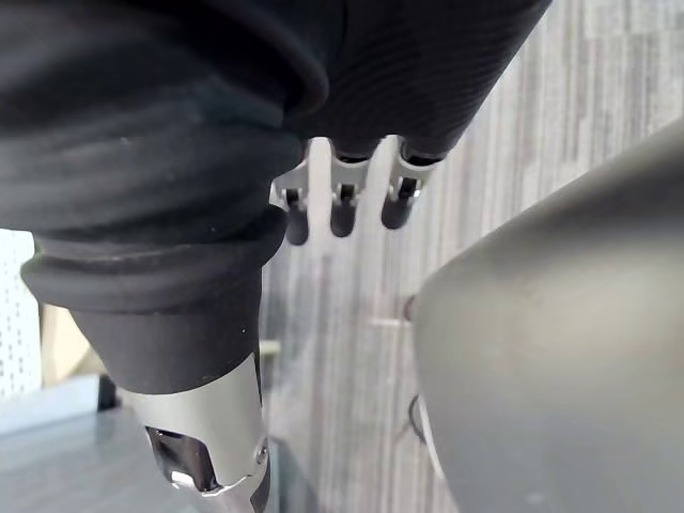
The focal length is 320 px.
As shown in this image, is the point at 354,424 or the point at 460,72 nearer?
the point at 460,72

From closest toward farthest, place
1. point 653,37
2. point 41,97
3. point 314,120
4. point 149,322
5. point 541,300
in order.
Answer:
1. point 41,97
2. point 149,322
3. point 314,120
4. point 541,300
5. point 653,37

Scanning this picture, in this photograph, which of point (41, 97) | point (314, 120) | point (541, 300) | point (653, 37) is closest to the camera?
point (41, 97)

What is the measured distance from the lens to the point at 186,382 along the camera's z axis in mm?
61

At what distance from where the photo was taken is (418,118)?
0.083 m

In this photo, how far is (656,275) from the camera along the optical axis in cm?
9.1

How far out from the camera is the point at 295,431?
2.298ft

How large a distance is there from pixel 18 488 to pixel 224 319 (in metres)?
0.704

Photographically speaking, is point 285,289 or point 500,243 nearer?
point 500,243

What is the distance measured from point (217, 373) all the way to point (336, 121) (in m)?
0.065

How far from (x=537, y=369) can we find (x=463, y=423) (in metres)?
0.036

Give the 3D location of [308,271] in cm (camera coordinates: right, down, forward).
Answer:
(-5.5, 0.6, 71.6)

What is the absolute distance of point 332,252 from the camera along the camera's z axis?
2.278ft

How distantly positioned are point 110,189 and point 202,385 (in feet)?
0.130

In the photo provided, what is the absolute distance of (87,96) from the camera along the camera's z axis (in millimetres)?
35

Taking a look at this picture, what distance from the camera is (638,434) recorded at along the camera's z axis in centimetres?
6.3

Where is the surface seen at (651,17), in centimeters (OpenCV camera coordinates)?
(51.6, -40.8, 49.4)

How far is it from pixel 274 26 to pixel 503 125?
66.8 cm

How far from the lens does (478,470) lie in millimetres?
121

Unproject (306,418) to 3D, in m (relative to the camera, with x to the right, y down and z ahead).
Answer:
(-0.057, 0.320, 0.692)

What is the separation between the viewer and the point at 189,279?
53 millimetres

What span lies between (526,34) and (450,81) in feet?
0.053

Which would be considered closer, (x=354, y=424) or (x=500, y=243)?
(x=500, y=243)
